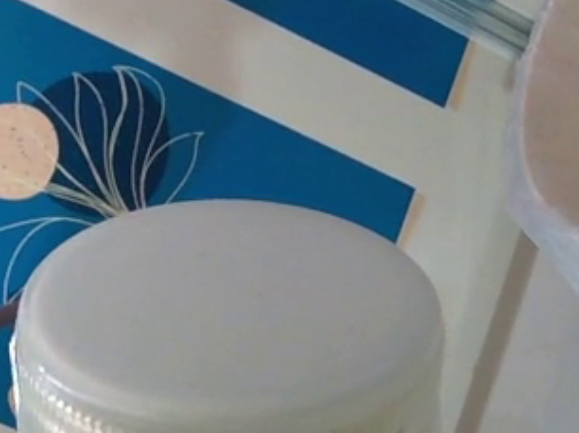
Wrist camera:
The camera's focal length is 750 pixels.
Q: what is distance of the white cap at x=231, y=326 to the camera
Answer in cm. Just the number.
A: 7.0
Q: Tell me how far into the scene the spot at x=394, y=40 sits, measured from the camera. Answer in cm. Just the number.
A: 90.5
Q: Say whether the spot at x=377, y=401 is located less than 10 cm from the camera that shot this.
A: yes
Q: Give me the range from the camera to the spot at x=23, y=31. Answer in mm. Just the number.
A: 770
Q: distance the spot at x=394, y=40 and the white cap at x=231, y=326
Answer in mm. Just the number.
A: 873
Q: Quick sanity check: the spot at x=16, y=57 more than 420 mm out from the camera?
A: yes
